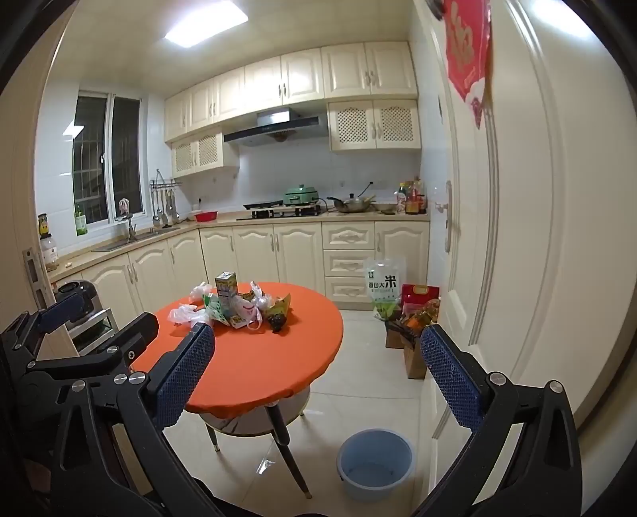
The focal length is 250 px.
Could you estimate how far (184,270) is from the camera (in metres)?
2.054

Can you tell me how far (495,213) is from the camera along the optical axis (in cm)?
37.4

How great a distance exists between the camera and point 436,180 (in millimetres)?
1365

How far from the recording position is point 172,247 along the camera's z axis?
189.5 cm

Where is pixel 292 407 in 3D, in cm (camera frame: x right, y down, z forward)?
(-6.3, 40.6, 56.7)

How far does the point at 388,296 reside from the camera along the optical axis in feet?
5.876

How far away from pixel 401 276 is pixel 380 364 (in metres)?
0.689

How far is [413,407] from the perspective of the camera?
1.016 m

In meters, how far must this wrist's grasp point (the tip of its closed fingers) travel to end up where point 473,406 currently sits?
0.089

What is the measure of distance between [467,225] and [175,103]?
117.61 inches

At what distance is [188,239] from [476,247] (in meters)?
2.254

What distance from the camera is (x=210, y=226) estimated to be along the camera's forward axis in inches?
86.10

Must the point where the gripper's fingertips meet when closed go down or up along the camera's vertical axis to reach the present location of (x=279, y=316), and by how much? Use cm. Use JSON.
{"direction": "down", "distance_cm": 11.5}

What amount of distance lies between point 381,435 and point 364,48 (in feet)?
8.202

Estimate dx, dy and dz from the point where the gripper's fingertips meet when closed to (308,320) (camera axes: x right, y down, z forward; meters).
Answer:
(-0.020, 0.131, 0.489)

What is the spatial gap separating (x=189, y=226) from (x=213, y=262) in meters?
0.435

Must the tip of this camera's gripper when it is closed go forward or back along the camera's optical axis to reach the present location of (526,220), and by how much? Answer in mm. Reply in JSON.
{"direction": "forward", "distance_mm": 136}

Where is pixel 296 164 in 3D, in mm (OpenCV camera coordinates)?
(-196, -937, 2384)

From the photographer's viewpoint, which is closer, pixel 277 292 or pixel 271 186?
pixel 277 292

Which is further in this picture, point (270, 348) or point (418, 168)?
point (418, 168)

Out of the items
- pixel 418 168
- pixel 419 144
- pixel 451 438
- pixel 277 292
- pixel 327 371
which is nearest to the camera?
pixel 451 438

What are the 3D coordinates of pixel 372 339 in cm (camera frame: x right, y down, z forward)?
(40.2, 59.2, 163.8)

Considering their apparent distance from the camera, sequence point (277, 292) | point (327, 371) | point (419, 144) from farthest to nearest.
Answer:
point (419, 144), point (327, 371), point (277, 292)

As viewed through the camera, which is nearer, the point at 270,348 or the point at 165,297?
the point at 270,348

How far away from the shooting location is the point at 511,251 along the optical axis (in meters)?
0.319

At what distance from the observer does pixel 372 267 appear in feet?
6.003

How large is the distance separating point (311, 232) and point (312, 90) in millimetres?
1205
